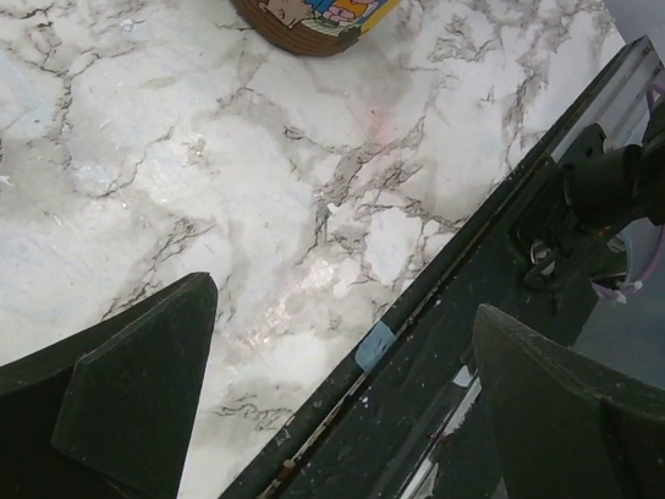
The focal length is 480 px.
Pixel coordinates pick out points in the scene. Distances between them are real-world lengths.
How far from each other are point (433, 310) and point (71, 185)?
226 millimetres

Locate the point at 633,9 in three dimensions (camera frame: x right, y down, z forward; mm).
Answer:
(367, -293, 562)

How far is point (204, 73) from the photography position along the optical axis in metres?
0.273

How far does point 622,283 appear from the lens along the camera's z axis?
0.442 m

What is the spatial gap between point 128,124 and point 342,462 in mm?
214

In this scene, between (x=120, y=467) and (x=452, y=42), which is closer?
(x=120, y=467)

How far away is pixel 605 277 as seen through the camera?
43.1 cm

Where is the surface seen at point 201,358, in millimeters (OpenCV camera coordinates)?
(-37, 31, 137)

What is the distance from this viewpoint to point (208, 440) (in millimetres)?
235

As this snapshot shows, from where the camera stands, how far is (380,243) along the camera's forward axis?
31.2 centimetres

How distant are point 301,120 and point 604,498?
26.2cm

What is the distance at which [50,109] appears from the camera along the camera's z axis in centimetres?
23.0

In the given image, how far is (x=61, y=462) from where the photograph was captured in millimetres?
67

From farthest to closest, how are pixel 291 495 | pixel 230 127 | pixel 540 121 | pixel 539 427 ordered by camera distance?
pixel 540 121 > pixel 230 127 > pixel 291 495 > pixel 539 427

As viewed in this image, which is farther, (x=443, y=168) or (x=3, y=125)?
(x=443, y=168)

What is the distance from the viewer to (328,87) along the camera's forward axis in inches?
12.42

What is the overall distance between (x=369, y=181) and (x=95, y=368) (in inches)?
9.86

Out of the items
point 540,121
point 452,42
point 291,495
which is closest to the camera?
point 291,495

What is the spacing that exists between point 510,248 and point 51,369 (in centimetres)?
35.1

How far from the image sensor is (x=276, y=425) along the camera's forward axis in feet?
0.834

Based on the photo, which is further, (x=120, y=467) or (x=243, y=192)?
(x=243, y=192)

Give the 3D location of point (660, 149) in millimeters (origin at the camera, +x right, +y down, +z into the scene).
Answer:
(227, -69, 317)

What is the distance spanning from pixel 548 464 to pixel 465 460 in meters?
0.237
